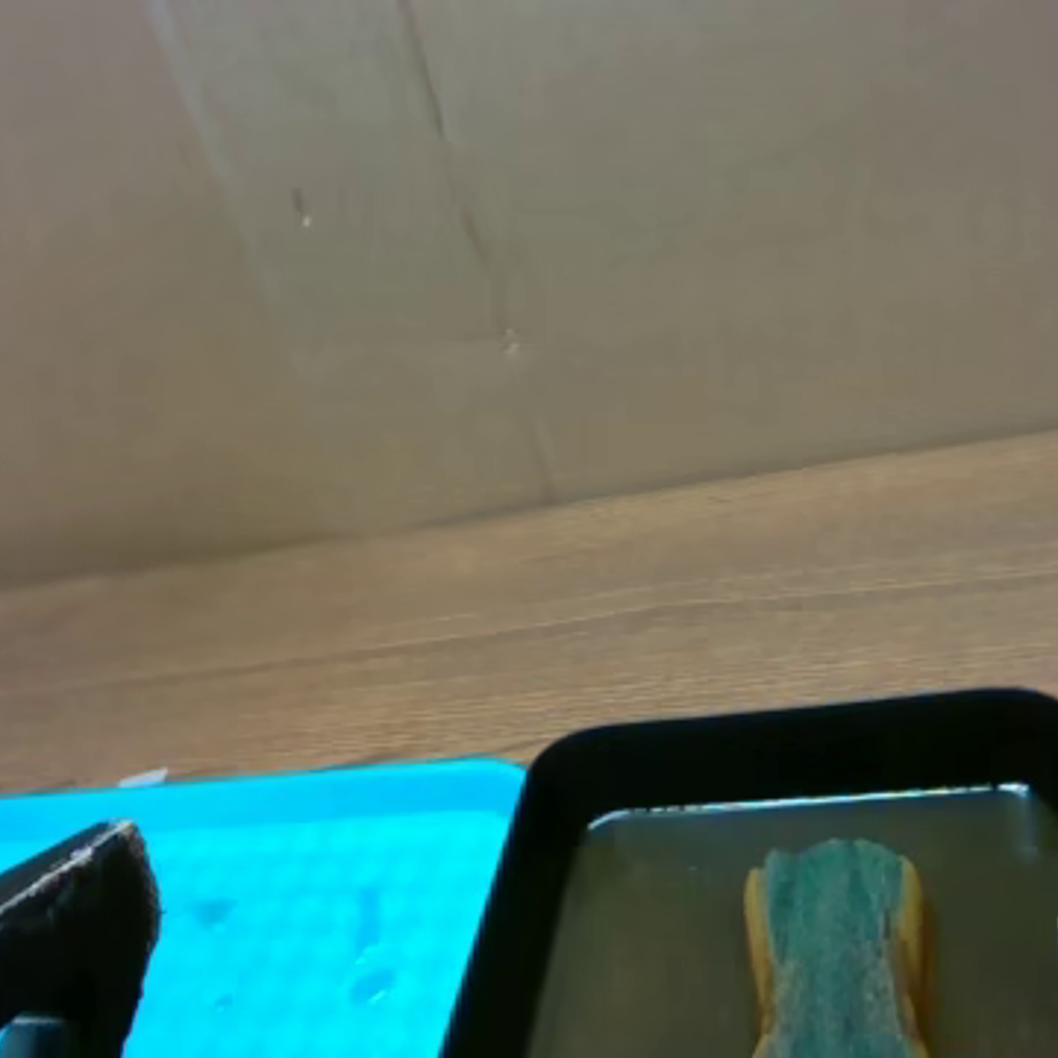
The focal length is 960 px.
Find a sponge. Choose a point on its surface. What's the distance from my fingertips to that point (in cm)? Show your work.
Where the fingertips would meet: at (603, 875), depth ≈ 9.5 cm
Sponge: at (847, 936), depth ≈ 26.2 cm
Forward = object depth - fingertip depth = 26.2 - 9.5 = 16.7 cm
Right of the fingertips ≈ 6.7 cm
Down from the fingertips ≈ 7.9 cm
Distance = √(forward² + right² + down²) = √(16.7² + 6.7² + 7.9²) = 19.7 cm
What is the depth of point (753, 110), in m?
0.526
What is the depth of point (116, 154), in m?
0.590
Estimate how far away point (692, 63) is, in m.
0.518
